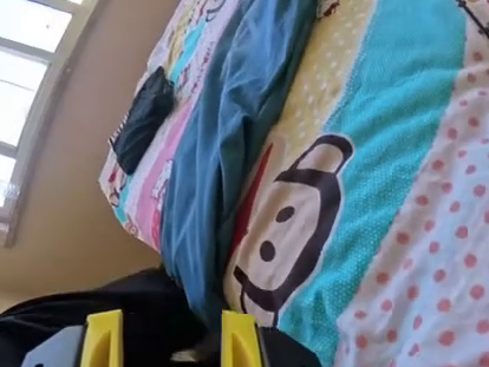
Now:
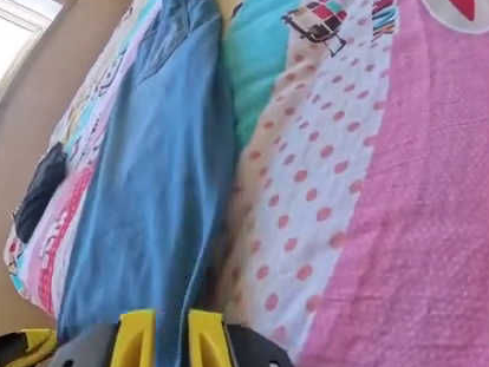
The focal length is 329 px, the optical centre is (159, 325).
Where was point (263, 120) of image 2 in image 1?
[446, 125]
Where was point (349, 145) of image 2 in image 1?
out of view
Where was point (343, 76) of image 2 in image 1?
out of view
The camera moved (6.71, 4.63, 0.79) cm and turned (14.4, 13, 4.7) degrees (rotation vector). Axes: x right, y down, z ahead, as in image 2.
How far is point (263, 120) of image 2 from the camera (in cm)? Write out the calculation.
In image 1: (446, 125)
Lens distortion: too large to triangulate
Estimated depth ≈ 21.0 cm
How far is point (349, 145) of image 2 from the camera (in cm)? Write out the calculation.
In image 1: out of view, so can't triangulate
Estimated depth ≈ 13.8 cm
